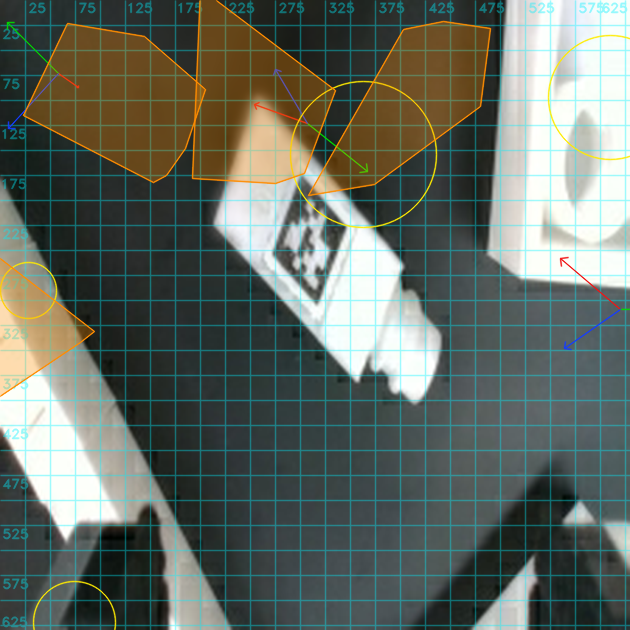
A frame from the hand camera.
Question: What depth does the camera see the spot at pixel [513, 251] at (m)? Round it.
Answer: approximately 0.17 m

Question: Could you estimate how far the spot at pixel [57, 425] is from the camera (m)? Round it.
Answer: approximately 0.16 m

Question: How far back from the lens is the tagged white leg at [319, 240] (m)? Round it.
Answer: approximately 0.16 m

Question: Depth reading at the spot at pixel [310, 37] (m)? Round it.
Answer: approximately 0.18 m

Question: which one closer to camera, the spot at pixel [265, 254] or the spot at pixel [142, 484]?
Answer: the spot at pixel [265, 254]

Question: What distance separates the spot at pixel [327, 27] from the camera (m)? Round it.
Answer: approximately 0.18 m

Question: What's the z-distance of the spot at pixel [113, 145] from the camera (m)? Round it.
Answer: approximately 0.18 m

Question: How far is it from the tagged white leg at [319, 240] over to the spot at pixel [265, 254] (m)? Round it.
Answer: approximately 0.02 m

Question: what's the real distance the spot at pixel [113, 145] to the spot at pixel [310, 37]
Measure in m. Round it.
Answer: approximately 0.08 m

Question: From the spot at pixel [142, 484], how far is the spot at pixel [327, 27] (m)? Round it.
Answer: approximately 0.13 m

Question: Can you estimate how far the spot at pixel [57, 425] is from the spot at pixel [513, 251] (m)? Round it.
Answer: approximately 0.17 m

